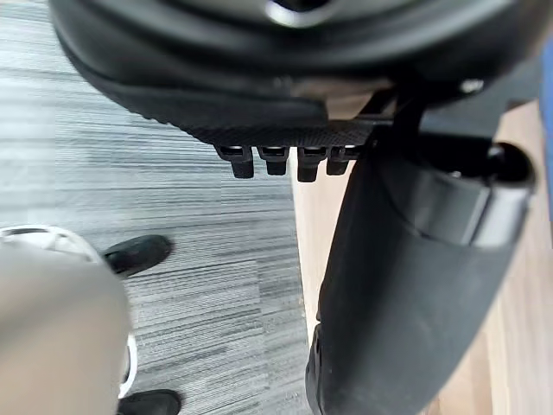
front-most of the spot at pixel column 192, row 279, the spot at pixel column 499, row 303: the spot at pixel column 499, row 303
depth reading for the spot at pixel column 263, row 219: 649 mm
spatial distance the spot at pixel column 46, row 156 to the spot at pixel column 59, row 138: 41 mm
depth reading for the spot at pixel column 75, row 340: 150 mm
